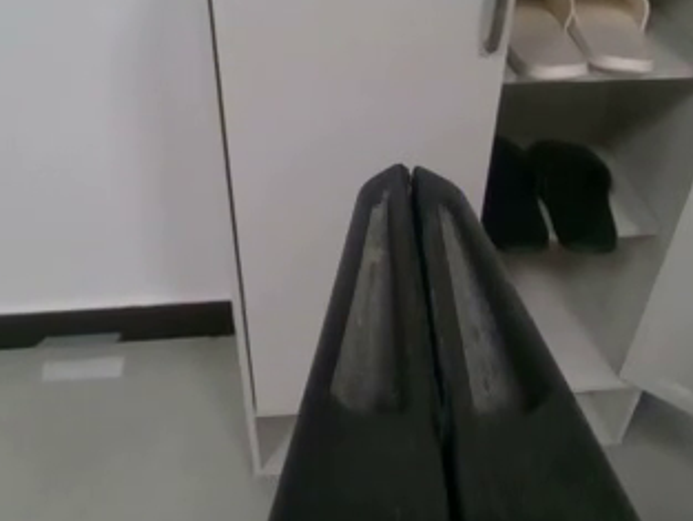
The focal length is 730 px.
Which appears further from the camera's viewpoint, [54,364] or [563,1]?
[54,364]

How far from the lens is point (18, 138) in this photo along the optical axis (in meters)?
0.812

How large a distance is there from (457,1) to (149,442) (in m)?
0.662

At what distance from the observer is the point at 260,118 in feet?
1.866

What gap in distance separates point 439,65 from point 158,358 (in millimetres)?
634

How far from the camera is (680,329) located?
29.87 inches

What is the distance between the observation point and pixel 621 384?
33.05 inches

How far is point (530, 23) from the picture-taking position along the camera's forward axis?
64.8 cm

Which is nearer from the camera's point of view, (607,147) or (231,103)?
(231,103)

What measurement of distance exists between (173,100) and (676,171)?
0.538m

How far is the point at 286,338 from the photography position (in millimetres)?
740

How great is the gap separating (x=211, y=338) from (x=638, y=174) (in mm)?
608

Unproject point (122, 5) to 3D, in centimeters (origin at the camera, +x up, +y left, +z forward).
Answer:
(26.1, 22.9, 72.6)

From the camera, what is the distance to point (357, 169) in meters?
0.611

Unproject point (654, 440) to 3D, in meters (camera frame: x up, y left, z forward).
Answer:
(-0.230, -0.395, 0.931)

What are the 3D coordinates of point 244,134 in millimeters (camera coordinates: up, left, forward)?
(102, 82, 576)

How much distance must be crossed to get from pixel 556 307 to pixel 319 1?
1.853ft

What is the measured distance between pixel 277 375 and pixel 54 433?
0.346 m

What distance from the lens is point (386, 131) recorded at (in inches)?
23.26

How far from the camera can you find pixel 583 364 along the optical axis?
86.4cm
